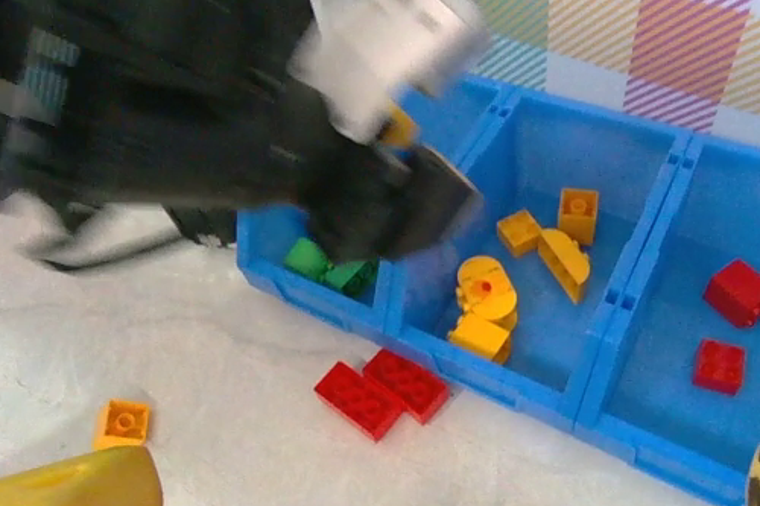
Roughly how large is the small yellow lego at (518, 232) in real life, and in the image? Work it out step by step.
Physical size ≈ 3.8 cm
Opposite edges: (510, 215), (529, 252)
Apparent size = sqrt((529 - 510)^2 + (252 - 215)^2) = 42 px
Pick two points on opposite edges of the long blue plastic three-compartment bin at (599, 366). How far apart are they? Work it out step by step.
Physical size ≈ 24.9 cm
Opposite edges: (537, 417), (616, 112)
Apparent size = sqrt((616 - 537)^2 + (417 - 112)^2) = 315 px
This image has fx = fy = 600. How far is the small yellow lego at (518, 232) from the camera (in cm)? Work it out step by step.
Depth = focal length * physical size / apparent size = 600 * 3.8 / 42 = 54.3 cm
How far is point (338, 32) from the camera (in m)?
0.263
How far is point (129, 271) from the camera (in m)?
0.591
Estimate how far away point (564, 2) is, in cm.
55.3
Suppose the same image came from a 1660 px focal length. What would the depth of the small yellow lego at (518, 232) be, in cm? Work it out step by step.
Depth = focal length * physical size / apparent size = 1660 * 3.8 / 42 = 150.2 cm
